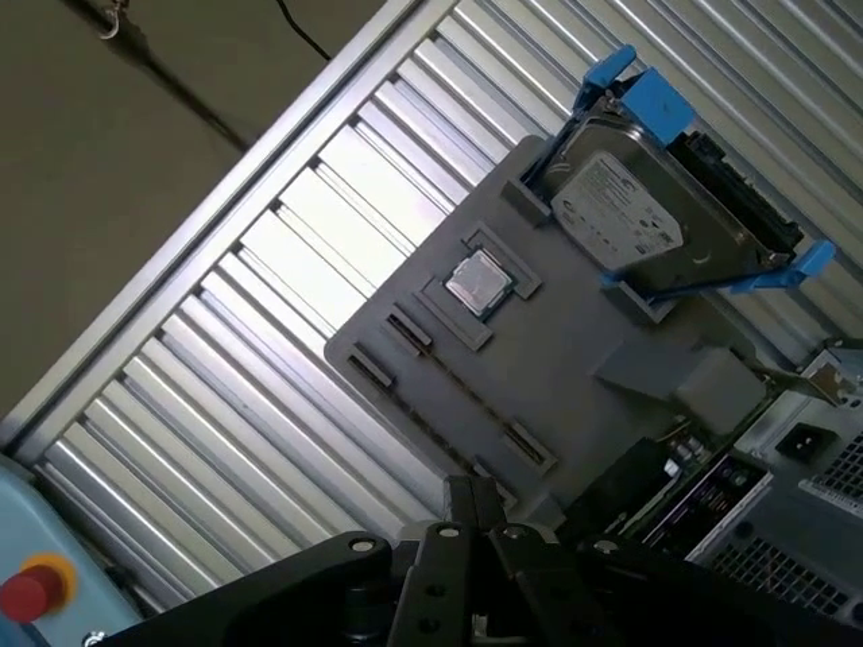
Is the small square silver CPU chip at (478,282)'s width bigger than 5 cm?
No.
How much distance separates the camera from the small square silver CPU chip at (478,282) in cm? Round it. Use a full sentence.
The small square silver CPU chip at (478,282) appears at a camera distance of 34 cm.
